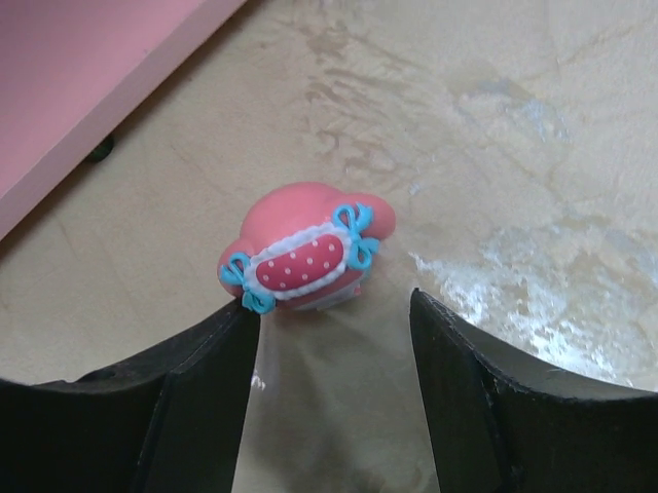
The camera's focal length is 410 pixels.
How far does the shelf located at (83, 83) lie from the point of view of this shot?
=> 18.6 cm
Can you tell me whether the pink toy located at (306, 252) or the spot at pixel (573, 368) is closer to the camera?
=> the pink toy located at (306, 252)
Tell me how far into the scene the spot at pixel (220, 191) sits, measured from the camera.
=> 18.7 cm
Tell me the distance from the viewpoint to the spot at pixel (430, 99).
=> 17.6 cm
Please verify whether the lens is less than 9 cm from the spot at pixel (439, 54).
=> no
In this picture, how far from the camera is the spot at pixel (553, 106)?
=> 16.3 cm
